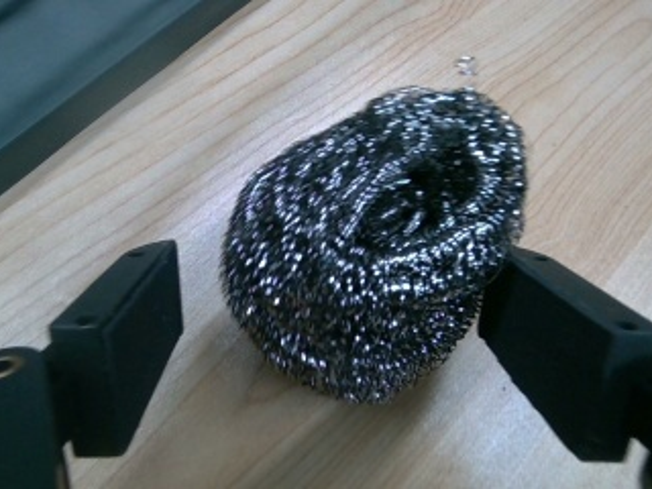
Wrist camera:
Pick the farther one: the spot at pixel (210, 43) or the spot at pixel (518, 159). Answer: the spot at pixel (210, 43)
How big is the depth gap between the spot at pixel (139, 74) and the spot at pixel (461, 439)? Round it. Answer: 0.03 meters
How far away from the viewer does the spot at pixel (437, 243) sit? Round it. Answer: 0.07 meters
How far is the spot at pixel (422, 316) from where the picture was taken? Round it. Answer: 0.08 meters
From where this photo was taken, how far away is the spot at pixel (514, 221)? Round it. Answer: 0.08 meters
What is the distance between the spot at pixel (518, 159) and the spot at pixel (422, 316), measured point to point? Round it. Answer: 0.03 meters
